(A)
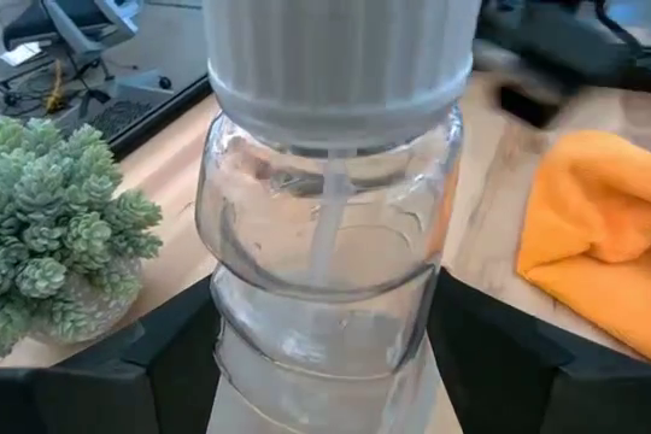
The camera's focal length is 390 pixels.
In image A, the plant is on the left.
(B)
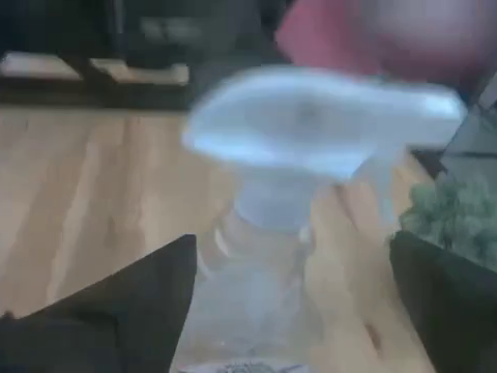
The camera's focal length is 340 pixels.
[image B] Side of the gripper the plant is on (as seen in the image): right
